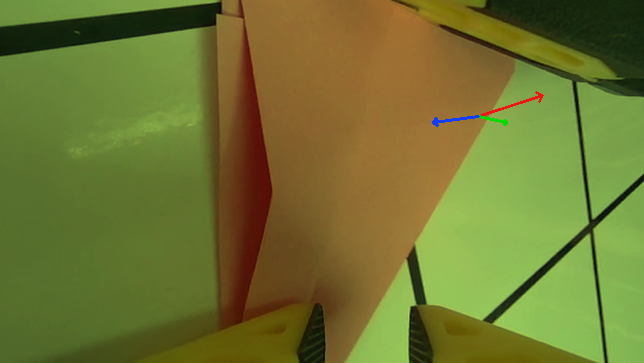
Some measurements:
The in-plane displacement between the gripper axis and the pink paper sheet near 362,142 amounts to 0 cm to the left and 3 cm up.
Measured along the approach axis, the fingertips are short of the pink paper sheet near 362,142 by 3 cm.
